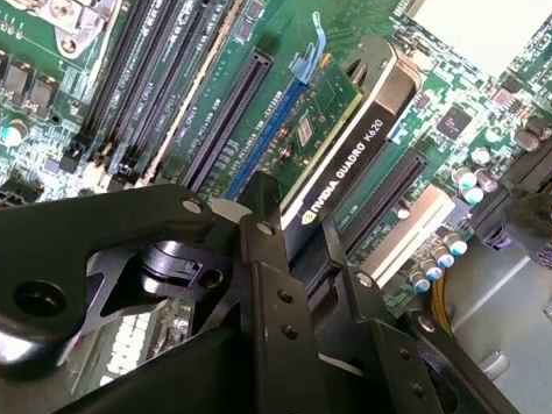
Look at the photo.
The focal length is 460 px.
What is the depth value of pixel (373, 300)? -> 118 millimeters.
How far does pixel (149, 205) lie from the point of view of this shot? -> 99 millimeters.
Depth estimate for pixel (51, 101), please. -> 189 millimeters.
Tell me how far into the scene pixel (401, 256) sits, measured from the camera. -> 219 millimeters.
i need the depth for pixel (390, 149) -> 208 millimeters.
